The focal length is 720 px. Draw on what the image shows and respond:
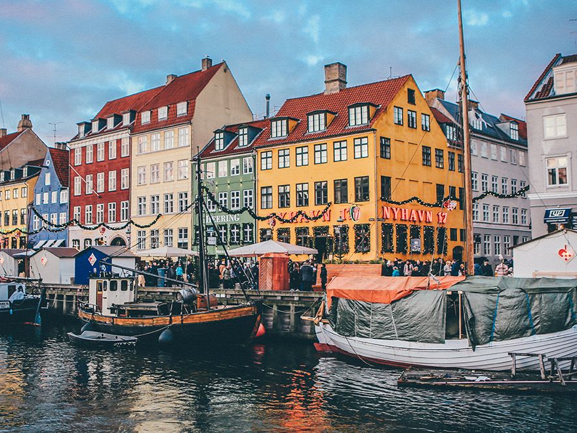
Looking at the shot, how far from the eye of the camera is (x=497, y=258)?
6014 cm

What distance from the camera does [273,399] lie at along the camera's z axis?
68.1 feet

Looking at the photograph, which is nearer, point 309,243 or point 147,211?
point 309,243

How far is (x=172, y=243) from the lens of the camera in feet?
197

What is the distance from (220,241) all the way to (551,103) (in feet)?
72.0

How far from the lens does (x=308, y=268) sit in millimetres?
34001

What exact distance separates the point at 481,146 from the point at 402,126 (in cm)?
1320

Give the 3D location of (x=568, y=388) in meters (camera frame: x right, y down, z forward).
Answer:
(7.67, 4.71, 20.42)

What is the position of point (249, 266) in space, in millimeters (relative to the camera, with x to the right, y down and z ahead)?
(-2215, 2799, 40759)

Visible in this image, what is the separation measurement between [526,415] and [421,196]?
1383 inches

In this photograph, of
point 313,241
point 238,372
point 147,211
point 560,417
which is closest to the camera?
point 560,417

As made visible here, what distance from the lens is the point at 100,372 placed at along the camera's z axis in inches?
992

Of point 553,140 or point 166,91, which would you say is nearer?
point 553,140

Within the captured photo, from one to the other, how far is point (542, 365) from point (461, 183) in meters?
37.5

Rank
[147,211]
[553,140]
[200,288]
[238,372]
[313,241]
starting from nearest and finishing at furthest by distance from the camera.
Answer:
[238,372] → [200,288] → [553,140] → [313,241] → [147,211]

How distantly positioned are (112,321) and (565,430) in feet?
63.2

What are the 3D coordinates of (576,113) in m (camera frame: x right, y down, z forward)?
(15.84, -5.71, 41.17)

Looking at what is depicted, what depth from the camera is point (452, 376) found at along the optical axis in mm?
22007

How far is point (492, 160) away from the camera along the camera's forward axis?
208 ft

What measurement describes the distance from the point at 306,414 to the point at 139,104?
54.5 m

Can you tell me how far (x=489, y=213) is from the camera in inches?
2429

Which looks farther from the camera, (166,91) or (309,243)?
(166,91)

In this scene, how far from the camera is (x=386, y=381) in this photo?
75.4ft
